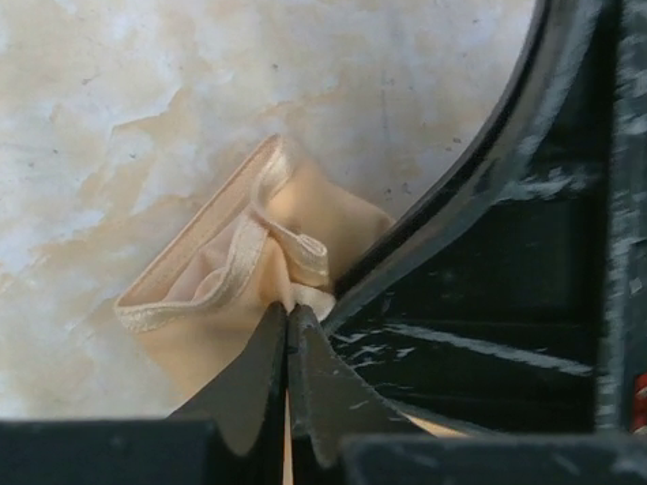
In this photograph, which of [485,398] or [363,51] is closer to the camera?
[485,398]

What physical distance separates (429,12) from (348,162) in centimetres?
6.9

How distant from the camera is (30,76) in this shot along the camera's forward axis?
0.586 feet

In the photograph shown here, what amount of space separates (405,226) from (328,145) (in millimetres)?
66

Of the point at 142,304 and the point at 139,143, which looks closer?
the point at 142,304

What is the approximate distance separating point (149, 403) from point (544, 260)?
0.390 ft

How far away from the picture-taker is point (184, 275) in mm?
151

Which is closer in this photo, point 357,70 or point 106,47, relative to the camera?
point 106,47

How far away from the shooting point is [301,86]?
0.20m

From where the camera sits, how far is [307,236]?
151 millimetres

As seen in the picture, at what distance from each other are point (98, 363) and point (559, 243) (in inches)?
5.12

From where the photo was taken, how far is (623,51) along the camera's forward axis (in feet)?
0.31

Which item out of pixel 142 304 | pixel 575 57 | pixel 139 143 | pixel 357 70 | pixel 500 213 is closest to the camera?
pixel 575 57

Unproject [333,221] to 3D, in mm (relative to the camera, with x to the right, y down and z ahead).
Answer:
(2, -6, 170)

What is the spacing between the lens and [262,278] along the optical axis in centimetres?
14.5

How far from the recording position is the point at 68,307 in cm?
17.2

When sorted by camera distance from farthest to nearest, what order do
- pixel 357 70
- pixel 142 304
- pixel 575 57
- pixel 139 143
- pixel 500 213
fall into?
pixel 357 70 > pixel 139 143 > pixel 142 304 > pixel 500 213 > pixel 575 57

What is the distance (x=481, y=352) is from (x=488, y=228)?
28 millimetres

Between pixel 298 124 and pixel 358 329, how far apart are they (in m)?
0.09

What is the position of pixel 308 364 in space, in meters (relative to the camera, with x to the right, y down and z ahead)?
(-0.003, 0.021, 0.103)

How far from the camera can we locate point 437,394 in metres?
0.14

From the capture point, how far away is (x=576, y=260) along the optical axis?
0.12m

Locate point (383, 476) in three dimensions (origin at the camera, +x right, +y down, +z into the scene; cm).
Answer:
(0.3, 1.3, 3.2)
